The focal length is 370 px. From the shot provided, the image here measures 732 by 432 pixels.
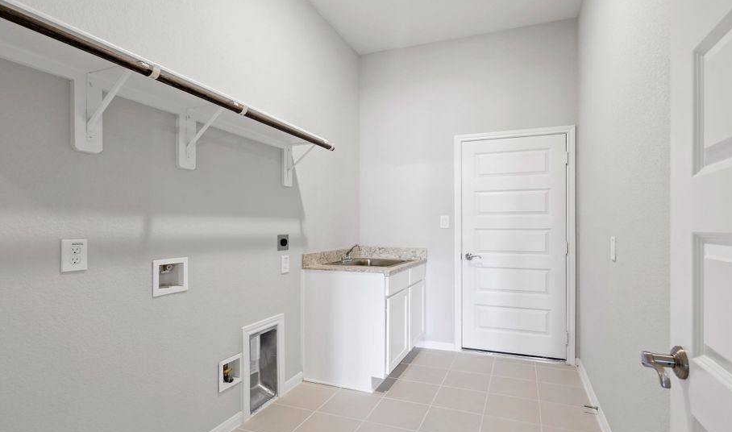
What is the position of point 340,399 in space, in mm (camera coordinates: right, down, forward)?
(-170, 1247, 2482)

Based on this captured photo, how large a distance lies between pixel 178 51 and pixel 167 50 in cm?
6

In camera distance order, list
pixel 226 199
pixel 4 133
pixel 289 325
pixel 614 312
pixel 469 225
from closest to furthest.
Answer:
pixel 4 133 < pixel 614 312 < pixel 226 199 < pixel 289 325 < pixel 469 225

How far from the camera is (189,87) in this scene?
4.79 ft

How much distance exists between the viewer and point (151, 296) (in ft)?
5.51

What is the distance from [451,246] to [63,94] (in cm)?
289

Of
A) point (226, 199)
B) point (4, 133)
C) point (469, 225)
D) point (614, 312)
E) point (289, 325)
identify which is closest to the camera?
point (4, 133)

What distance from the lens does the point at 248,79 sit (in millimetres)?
2282

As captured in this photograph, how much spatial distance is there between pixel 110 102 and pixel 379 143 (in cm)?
252

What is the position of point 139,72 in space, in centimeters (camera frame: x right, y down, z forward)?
(-76, -48, 129)

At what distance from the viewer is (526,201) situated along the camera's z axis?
320 centimetres

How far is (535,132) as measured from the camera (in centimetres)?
318

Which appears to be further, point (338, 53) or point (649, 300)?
point (338, 53)

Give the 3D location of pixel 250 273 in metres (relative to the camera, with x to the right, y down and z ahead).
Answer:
(-0.70, 0.35, 2.27)

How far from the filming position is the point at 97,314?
1469 mm

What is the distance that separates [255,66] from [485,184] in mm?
2134

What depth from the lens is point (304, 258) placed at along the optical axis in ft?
9.19

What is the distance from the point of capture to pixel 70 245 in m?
1.39

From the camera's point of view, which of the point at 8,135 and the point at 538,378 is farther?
the point at 538,378

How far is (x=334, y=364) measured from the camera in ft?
8.88

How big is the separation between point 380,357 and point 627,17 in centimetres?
235

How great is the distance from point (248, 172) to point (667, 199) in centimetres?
203
